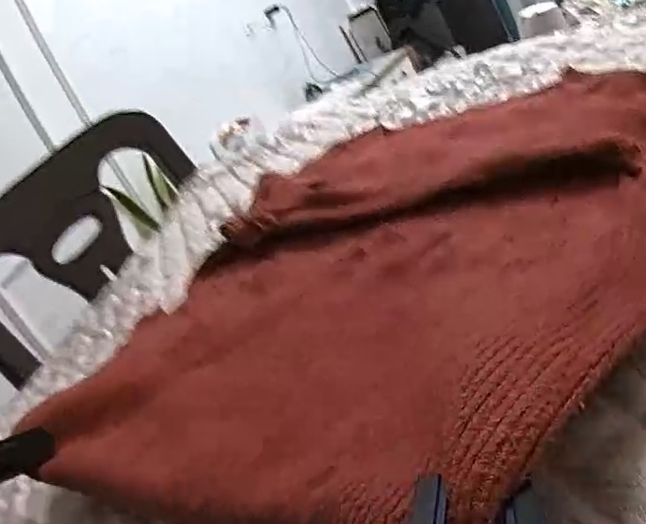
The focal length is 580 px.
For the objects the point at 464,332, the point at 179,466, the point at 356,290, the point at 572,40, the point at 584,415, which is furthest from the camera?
the point at 572,40

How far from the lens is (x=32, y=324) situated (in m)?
1.55

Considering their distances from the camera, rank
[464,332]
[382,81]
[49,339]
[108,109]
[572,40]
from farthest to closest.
1. [382,81]
2. [108,109]
3. [49,339]
4. [572,40]
5. [464,332]

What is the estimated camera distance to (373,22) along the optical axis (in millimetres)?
3664

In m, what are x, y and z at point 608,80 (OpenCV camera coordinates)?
(0.168, -0.118, 0.313)

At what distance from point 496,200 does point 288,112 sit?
8.563 ft

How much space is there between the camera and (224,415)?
9.54 inches

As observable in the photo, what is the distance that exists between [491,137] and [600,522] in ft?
0.84

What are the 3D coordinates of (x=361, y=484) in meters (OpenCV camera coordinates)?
(0.010, 0.064, 0.158)

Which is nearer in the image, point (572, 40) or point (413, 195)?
point (413, 195)

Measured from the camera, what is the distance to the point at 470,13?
12.121 feet

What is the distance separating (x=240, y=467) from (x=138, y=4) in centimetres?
234.6

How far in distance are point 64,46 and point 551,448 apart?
2105 mm

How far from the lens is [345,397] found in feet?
0.68

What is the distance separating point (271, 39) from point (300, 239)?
2676mm

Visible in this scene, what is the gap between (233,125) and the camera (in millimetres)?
2149

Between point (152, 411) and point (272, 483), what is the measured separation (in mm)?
120

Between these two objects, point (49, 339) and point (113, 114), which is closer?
point (113, 114)

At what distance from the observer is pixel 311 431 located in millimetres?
200

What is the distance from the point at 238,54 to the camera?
8.463ft

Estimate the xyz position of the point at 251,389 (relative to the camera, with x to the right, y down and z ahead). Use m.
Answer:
(-0.033, 0.055, 0.252)

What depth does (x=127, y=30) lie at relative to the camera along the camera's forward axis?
205.5 cm
